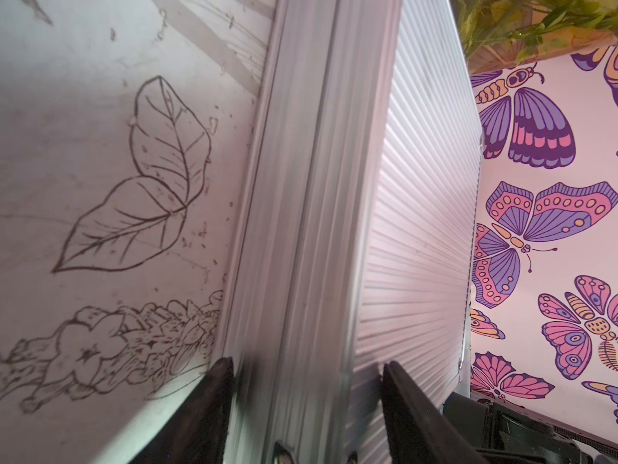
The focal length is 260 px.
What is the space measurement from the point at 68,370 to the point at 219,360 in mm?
42

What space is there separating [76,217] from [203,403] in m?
0.06

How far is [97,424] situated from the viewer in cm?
8.3

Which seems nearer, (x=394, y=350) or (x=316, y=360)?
(x=316, y=360)

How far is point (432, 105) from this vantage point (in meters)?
0.12

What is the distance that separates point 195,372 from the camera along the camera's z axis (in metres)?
0.11

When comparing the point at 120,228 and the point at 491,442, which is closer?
the point at 120,228

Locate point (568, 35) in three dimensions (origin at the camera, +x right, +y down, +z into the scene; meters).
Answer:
(0.289, -0.205, 0.285)

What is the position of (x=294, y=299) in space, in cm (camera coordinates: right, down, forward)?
(-0.5, 2.0, 8.1)

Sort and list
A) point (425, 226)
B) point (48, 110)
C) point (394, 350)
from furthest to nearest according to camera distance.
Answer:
1. point (425, 226)
2. point (394, 350)
3. point (48, 110)

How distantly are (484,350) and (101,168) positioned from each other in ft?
2.50

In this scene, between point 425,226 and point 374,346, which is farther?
point 425,226

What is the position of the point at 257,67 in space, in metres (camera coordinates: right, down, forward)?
(-0.024, -0.071, 0.117)

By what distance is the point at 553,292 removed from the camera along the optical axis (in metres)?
0.50

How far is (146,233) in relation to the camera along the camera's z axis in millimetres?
89

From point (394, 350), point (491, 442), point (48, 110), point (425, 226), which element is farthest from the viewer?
point (491, 442)

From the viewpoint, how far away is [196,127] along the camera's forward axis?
0.10 metres

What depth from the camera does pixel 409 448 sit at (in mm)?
79

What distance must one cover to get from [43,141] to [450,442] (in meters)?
0.13

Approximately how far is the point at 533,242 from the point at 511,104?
0.25 m

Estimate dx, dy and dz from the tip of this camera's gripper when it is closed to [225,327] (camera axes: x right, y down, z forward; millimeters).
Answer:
(-34, -13, 9)

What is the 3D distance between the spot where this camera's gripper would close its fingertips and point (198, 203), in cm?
7.4

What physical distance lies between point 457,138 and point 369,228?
13.6cm

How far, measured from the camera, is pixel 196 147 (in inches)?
3.91

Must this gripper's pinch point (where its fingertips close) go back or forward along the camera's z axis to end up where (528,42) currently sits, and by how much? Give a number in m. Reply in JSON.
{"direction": "forward", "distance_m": 0.209}

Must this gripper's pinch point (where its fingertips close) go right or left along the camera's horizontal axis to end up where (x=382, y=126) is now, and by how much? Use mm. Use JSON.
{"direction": "right", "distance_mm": 23}

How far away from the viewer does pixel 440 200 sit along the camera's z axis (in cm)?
14.9
